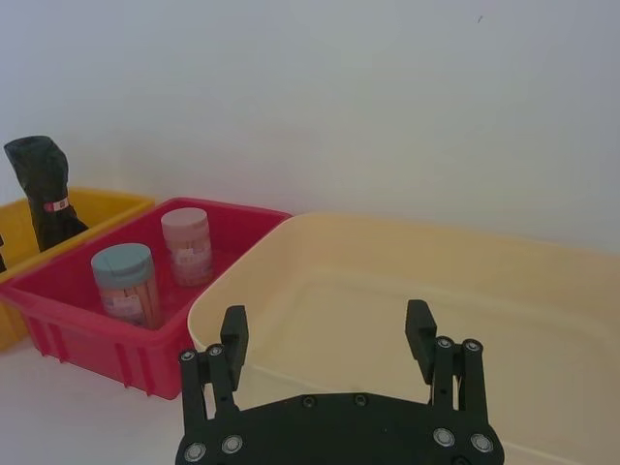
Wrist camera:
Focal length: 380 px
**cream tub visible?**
Yes

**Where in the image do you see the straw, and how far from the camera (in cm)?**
Not in the image

